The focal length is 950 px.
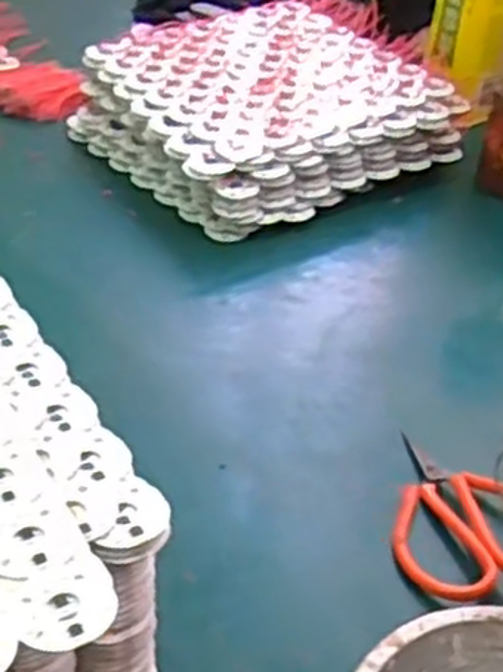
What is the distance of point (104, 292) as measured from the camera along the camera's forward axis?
1.946 feet

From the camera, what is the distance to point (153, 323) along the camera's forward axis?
1.885ft

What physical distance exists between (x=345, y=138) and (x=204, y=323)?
0.599 ft

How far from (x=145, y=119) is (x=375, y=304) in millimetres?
216

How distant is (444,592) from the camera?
0.417 metres

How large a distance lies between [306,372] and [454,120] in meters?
0.270

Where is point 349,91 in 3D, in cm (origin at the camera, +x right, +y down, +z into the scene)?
(7.3, -17.8, 71.1)

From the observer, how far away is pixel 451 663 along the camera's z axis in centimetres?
36.7

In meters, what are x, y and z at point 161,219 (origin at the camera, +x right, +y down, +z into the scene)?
(-0.061, -0.080, 0.674)

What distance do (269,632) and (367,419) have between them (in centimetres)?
15.2

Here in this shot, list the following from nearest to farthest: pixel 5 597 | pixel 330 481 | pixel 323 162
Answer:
pixel 5 597, pixel 330 481, pixel 323 162

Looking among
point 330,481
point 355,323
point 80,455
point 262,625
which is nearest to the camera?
point 80,455

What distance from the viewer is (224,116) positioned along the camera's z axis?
2.237ft

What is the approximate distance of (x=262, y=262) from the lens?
635 mm

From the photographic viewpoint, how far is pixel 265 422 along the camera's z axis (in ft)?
1.686

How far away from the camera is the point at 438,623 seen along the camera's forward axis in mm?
363

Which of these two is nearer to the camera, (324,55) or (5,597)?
(5,597)

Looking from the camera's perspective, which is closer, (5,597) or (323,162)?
(5,597)

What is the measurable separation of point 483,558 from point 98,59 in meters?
0.496

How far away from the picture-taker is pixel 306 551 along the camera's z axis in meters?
0.446

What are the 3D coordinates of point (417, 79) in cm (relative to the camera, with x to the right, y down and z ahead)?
(12.5, -19.1, 72.4)

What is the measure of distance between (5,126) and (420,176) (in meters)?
0.322
